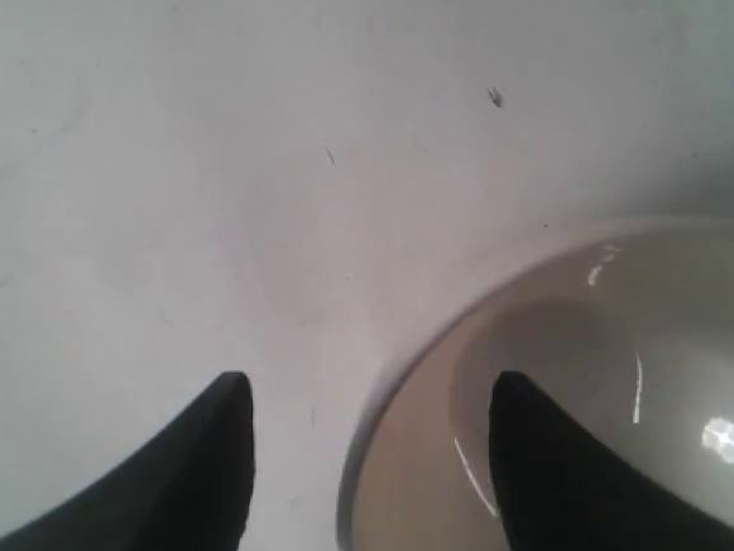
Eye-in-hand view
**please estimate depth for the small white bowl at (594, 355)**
16.2 centimeters

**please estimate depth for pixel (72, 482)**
15.9 centimeters

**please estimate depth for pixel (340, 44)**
14.0 centimeters

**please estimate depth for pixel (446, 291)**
15.8 centimeters

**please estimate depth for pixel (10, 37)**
13.2 centimeters

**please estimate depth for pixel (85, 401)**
15.4 centimeters

